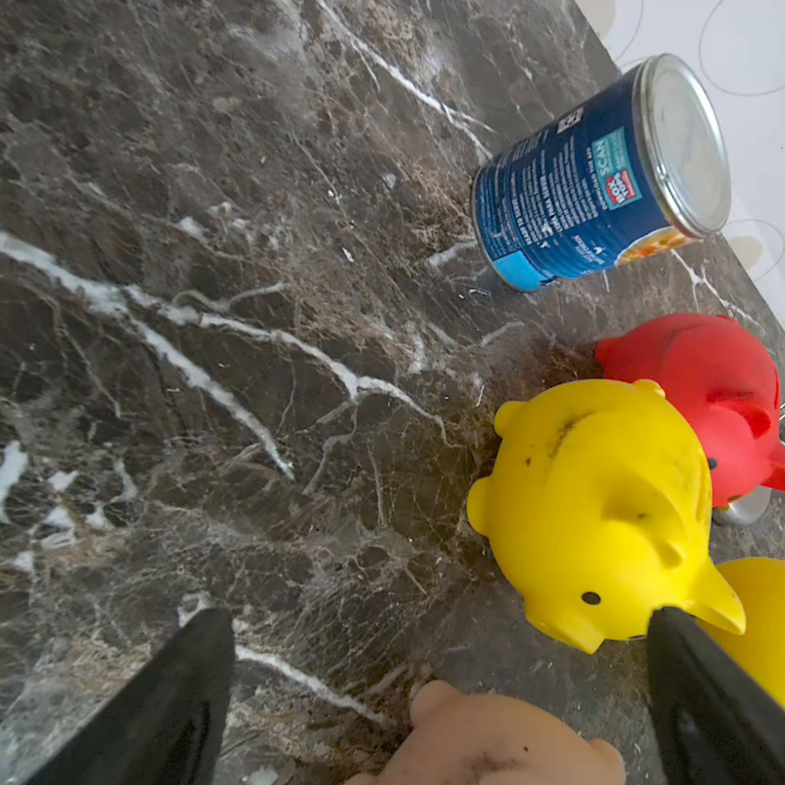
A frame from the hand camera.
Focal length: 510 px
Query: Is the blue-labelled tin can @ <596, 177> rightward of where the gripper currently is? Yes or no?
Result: yes
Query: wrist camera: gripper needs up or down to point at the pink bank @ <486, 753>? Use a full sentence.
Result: The gripper, to aim squarely at the pink bank @ <486, 753>, must move in the image down.
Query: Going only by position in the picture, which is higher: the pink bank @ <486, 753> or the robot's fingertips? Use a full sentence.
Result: The robot's fingertips are higher in the picture.
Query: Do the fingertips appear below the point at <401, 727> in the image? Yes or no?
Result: No.
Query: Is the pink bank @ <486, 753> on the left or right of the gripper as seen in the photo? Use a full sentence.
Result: For alignment with the pink bank @ <486, 753>, the direction of travel is right.
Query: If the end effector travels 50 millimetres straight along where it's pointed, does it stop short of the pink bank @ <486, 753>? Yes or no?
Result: no
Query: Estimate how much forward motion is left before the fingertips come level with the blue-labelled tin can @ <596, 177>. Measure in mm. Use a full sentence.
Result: Projected onto the approach axis, the distance from the fingertips to the blue-labelled tin can @ <596, 177> comes to 186 millimetres.
